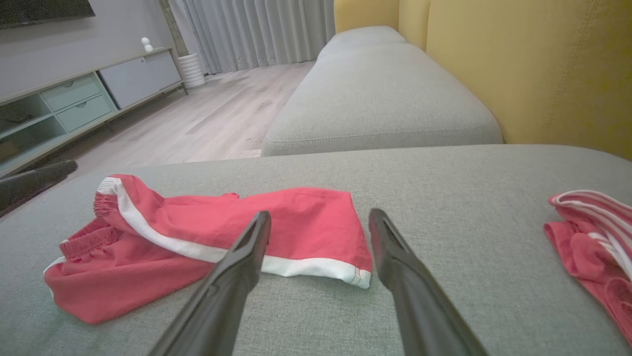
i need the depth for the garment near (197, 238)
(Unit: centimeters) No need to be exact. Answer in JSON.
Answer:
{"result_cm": 21}
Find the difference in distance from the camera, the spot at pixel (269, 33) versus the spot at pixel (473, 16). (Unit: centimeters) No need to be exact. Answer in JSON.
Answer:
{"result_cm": 248}
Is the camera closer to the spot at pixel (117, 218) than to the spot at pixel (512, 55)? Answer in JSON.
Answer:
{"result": true}
